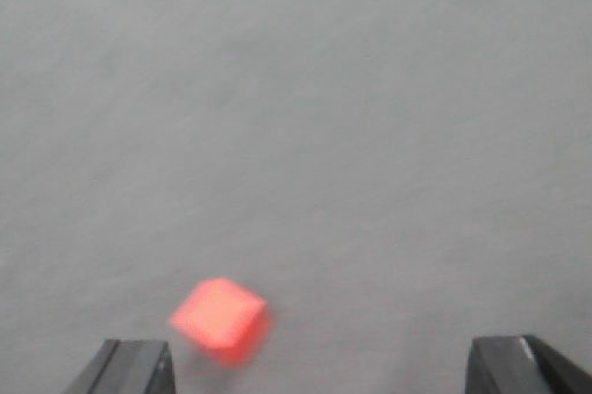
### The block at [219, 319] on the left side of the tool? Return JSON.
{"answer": true}

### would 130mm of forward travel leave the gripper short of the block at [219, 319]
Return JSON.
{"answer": true}

